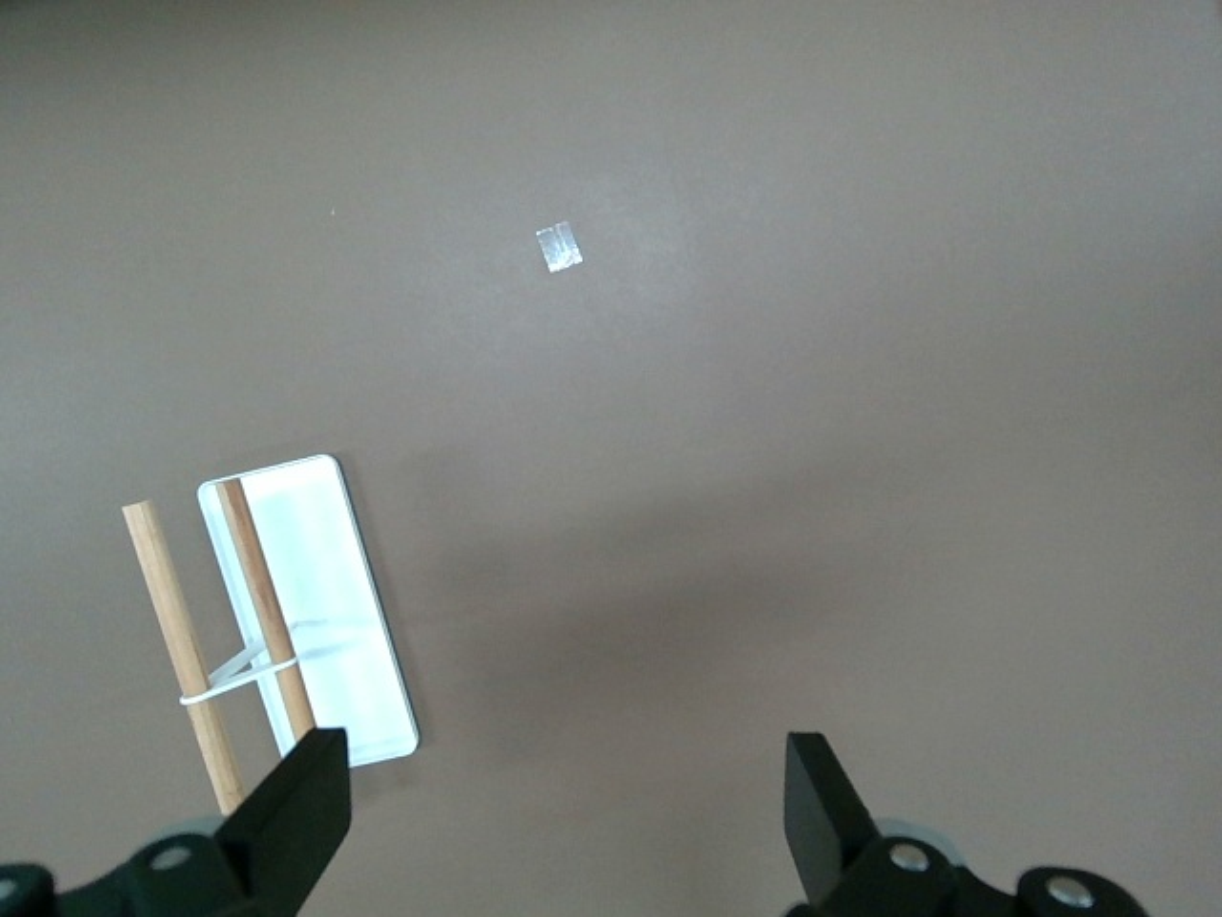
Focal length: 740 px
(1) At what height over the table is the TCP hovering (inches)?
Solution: Approximately 15.1 inches
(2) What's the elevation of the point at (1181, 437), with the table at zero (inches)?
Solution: Approximately 0.0 inches
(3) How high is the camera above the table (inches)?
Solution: Approximately 21.1 inches
